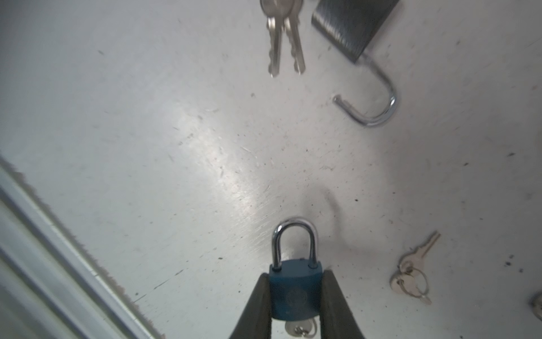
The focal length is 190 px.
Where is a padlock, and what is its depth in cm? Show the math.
Pixel: (296, 274)
Endpoints: (269, 269), (322, 269)
Apparent size = 322 − 269 = 53 px
True size ≈ 2.3 cm
Depth = focal length × true size / apparent size = 190 × 2.3 / 53 = 8.2 cm
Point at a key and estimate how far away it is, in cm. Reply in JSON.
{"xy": [292, 20], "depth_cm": 9.1}
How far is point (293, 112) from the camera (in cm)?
10.0
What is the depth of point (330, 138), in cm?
10.3
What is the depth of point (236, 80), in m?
0.097
